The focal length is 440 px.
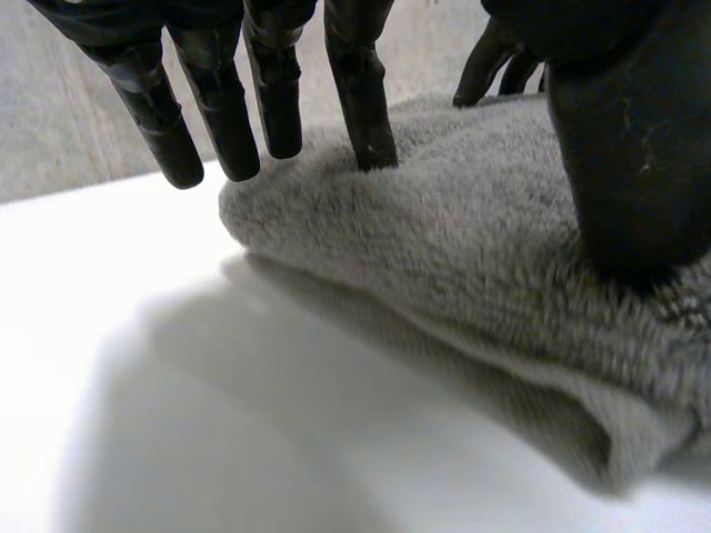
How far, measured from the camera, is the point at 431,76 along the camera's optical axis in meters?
0.870

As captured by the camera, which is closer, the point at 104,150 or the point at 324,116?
the point at 104,150

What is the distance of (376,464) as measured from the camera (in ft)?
0.573

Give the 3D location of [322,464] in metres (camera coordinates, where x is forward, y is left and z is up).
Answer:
(0.175, 0.014, -0.079)

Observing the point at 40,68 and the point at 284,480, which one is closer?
the point at 284,480

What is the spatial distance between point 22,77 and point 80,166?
111 mm

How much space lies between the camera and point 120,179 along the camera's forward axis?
589mm

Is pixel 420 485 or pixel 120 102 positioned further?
pixel 120 102

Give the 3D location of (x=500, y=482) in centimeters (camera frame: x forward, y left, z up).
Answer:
(16.7, -5.6, -8.2)

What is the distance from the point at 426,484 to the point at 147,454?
119 mm

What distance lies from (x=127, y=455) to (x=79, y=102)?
1.721ft

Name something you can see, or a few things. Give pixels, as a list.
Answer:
- towel (467, 267)

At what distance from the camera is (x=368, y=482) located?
0.168 m

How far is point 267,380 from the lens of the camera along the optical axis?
22.0 centimetres

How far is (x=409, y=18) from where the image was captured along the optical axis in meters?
0.805

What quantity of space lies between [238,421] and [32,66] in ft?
1.801

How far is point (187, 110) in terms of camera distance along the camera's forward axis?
621 millimetres

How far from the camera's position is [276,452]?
0.597 ft
